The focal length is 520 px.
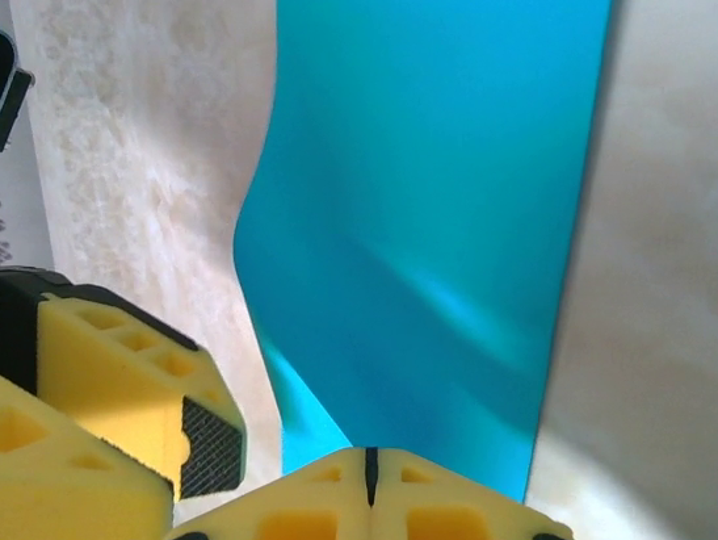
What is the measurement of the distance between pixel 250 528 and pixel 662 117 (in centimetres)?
8.0

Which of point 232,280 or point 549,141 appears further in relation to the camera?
point 232,280

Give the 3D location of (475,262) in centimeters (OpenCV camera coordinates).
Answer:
(2.4, -0.2, 10.5)

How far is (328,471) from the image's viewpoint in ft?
0.265

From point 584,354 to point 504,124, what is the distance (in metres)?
0.044

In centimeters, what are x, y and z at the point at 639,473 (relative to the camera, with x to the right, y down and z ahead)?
(4.8, 3.4, 8.5)

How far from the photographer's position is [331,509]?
7.0cm

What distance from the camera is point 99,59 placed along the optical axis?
0.949 ft

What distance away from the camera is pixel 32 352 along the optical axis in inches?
5.03

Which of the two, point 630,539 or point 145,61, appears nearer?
point 630,539

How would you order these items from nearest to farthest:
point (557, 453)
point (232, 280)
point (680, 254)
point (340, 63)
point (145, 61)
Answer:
point (680, 254) < point (557, 453) < point (340, 63) < point (232, 280) < point (145, 61)

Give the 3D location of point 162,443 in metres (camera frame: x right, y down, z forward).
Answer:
(-0.045, 0.040, 0.118)

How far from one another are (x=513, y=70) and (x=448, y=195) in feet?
0.090

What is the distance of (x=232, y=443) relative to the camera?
114mm

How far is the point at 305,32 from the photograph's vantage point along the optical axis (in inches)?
5.38

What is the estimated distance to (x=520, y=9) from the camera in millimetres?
88

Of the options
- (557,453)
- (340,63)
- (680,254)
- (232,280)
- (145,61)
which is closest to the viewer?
(680,254)

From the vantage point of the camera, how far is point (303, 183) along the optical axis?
0.491 feet

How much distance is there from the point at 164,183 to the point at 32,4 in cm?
28.1

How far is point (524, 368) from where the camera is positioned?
0.100 m

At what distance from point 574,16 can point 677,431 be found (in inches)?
2.65

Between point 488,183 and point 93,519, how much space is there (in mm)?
89
